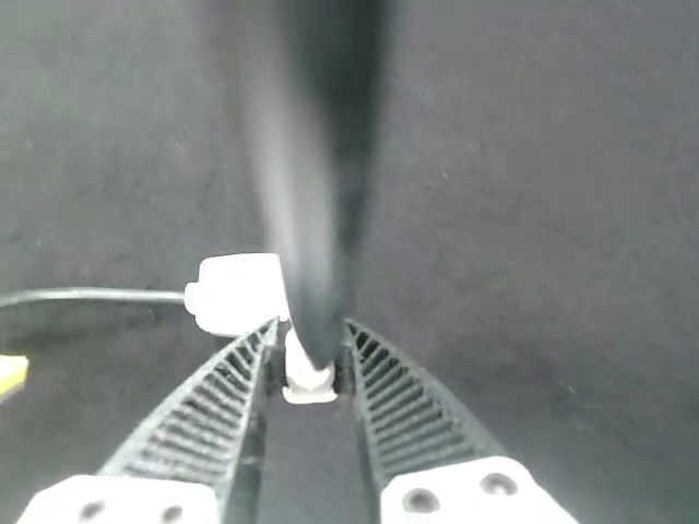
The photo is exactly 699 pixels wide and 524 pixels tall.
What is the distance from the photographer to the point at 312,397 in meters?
0.123

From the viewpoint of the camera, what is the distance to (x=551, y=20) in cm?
22.1

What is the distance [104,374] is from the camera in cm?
19.6

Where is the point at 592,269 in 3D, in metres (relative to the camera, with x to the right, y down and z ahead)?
(0.096, 0.005, 0.191)

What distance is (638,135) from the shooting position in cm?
20.3

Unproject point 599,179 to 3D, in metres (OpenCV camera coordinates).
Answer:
(0.103, -0.030, 0.200)

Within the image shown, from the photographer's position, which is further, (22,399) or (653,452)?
(22,399)

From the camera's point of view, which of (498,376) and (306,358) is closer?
(306,358)

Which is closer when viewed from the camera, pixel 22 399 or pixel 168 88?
pixel 22 399

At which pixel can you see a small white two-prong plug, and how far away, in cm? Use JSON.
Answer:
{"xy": [308, 379], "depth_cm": 12.1}

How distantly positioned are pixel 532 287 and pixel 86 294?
179 millimetres

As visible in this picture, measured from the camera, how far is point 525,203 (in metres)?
0.200

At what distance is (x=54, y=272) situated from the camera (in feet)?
0.687

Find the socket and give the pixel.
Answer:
(233, 293)

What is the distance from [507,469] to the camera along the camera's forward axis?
0.078 metres

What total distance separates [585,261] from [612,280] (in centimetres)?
1.1

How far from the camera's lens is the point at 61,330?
7.97 inches

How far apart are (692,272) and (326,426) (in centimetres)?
15.0

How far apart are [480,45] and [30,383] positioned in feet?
0.774
